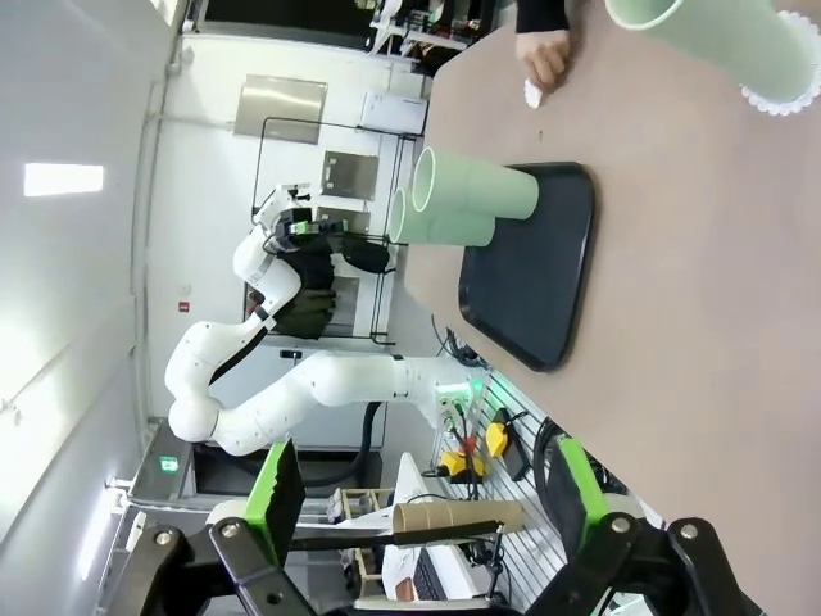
the cup near (452, 182) max extent (centimeters) = 17.2
required jaw opening for the cup near (452, 182) (centimeters) = 6.8
the black tray near (522, 281) depth value (centimeters) = 64.8
